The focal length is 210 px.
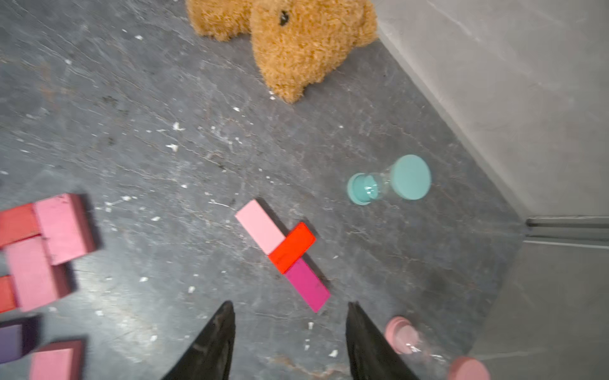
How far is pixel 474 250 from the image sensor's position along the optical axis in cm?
35.5

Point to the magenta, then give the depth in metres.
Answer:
(307, 286), 0.261 metres

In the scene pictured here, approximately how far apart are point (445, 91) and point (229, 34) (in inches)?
14.10

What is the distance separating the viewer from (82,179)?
0.23m

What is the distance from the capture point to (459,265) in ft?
1.12

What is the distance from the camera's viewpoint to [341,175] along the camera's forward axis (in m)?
0.31

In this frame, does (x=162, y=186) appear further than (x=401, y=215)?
No

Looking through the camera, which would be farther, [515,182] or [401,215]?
[515,182]

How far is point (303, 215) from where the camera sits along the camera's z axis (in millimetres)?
286

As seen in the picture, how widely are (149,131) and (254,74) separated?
15.0 cm

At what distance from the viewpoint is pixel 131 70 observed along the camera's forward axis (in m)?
0.26

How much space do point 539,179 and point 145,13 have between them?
0.64 metres

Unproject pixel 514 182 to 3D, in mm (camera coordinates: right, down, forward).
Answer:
(408, -15, 392)

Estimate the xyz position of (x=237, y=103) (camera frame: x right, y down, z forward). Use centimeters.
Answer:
(-7.4, -10.8, 28.3)

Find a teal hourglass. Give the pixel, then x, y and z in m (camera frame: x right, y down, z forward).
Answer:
(389, 182), at (0.103, -0.008, 0.229)

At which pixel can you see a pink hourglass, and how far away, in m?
(405, 335), 0.279 m

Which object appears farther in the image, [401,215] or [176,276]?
[401,215]

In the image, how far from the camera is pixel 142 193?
0.24m

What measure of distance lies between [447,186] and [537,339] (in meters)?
0.26

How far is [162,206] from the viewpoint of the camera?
0.808 ft
